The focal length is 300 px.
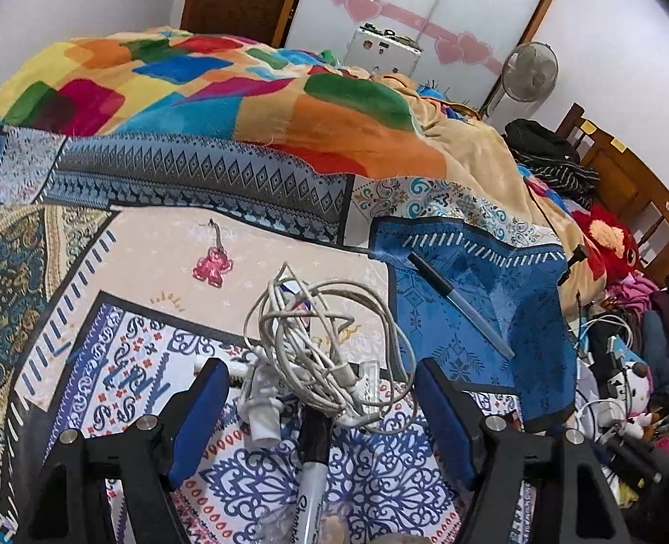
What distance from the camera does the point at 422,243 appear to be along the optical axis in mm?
304

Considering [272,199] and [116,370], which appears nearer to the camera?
[116,370]

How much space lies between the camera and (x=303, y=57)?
0.659 m

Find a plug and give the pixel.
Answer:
[317,356]

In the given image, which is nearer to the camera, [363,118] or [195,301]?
[195,301]

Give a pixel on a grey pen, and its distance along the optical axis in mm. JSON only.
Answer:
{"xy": [460, 305], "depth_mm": 235}

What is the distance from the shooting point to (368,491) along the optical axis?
12.7cm

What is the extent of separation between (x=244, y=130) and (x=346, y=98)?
12.8 cm

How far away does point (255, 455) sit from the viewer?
12.3 cm

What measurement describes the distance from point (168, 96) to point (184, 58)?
0.684 feet

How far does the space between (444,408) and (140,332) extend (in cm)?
15.6

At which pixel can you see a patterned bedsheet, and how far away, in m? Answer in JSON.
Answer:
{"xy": [78, 283], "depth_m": 0.140}

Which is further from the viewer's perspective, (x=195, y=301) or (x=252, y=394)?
(x=195, y=301)

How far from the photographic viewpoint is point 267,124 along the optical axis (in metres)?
0.264

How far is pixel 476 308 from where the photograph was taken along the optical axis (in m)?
0.244

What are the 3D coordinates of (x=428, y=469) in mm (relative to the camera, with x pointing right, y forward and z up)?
(57, 143, -116)

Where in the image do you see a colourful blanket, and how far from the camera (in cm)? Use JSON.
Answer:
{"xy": [224, 84], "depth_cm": 33.8}

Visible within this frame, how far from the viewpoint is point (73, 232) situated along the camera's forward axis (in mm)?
160

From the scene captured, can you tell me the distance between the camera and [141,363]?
130 mm

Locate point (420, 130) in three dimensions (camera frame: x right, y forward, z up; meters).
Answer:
(0.128, 0.393, 0.209)

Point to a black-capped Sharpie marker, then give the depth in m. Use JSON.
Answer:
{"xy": [309, 478], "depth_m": 0.108}

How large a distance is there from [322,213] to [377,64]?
1413 millimetres

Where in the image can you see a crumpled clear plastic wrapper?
(273,541)
